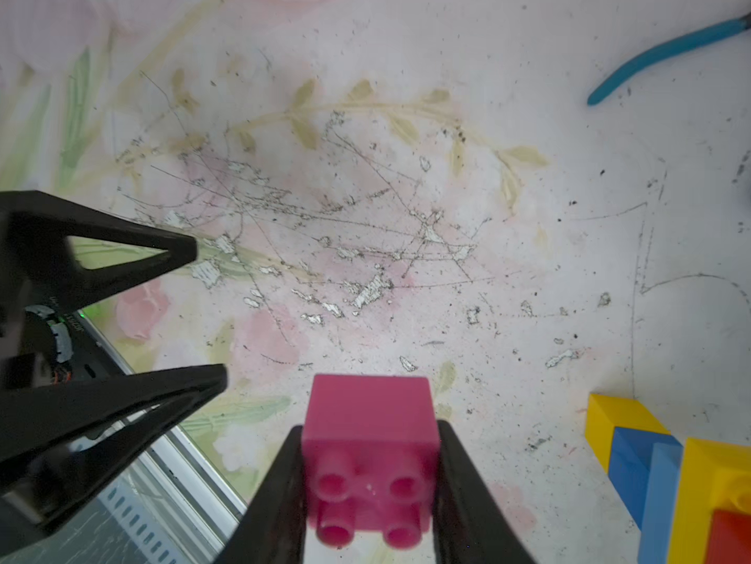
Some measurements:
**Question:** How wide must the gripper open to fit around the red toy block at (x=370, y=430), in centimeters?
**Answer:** 3.0

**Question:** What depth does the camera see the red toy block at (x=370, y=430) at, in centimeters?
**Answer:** 8.0

